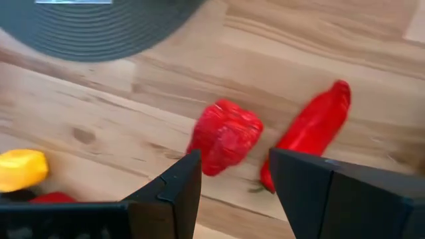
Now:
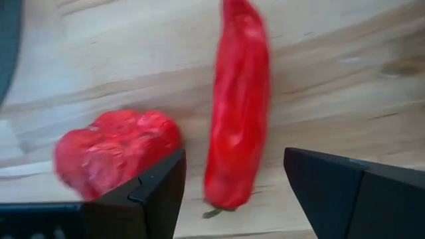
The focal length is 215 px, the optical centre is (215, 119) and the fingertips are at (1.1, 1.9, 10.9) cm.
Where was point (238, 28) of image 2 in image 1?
[336, 98]
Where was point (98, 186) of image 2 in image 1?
[223, 146]
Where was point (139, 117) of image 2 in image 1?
[243, 112]
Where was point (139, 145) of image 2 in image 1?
[253, 133]
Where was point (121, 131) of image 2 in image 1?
[237, 118]
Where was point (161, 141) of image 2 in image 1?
[257, 135]
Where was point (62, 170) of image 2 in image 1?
[201, 127]
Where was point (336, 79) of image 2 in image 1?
[363, 146]
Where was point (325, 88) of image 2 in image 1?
[354, 149]
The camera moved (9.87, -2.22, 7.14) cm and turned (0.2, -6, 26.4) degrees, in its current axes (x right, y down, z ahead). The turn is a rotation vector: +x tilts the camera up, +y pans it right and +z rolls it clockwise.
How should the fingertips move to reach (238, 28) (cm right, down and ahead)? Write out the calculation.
Match in image 1: (336, 98)
Lens distortion: small
Without the rotation = (336, 98) rotated by (-0.2, 6, -26.4) degrees = (343, 37)
Shift in x = 343 - 238 = 105 px
Pixels from centre = 343 - 215 = 128 px
Depth = (focal length * move right - pixels from centre * move ahead) / shift = (215 * 9.87 - 128 * 7.14) / 105 = (2122.05 - 913.92) / 105 = 1208.13 / 105 = 11.5 cm
Right of the camera = (x - centre x) * depth / focal length = (238 - 215) * 11.5 / 215 = 1.2 cm
Down from the camera = (y - centre y) * depth / focal length = (28 - 119) * 11.5 / 215 = -4.9 cm
Offset = (right, down, depth) - fingertips = (1.2, -4.9, 11.5) - (1.1, 1.9, 10.9) = (0.1, -6.8, 0.6) cm
Would the fingertips close on that exact spot? no
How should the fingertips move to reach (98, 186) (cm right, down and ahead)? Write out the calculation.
Match in image 1: (223, 146)
Lens distortion: small
Without the rotation = (223, 146) rotated by (-0.2, 6, -26.4) degrees = (256, 135)
Shift in x = 256 - 98 = 158 px
Pixels from centre = 256 - 215 = 41 px
Depth = (focal length * move right - pixels from centre * move ahead) / shift = (215 * 9.87 - 41 * 7.14) / 158 = (2122.05 - 292.74) / 158 = 1829.31 / 158 = 11.6 cm
Right of the camera = (x - centre x) * depth / focal length = (98 - 215) * 11.6 / 215 = -6.3 cm
Down from the camera = (y - centre y) * depth / focal length = (186 - 119) * 11.6 / 215 = 3.6 cm
Offset = (right, down, depth) - fingertips = (-6.3, 3.6, 11.6) - (1.1, 1.9, 10.9) = (-7.4, 1.7, 0.7) cm
Would the fingertips close on that exact spot? no
